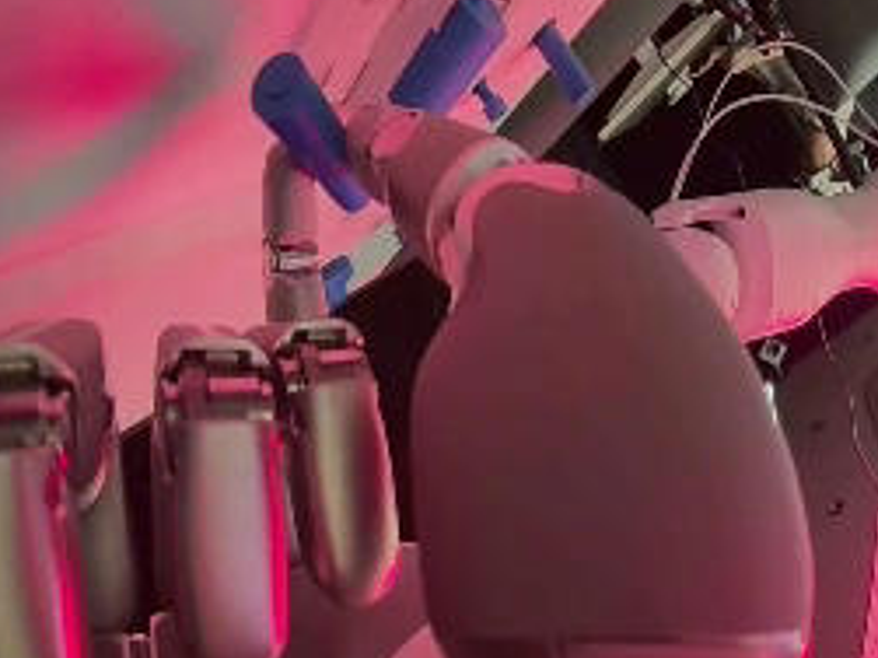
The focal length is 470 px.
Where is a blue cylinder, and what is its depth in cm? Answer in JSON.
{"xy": [470, 33], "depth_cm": 15.2}
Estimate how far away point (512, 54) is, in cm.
26.0
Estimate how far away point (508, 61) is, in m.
0.264
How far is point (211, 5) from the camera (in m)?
0.110
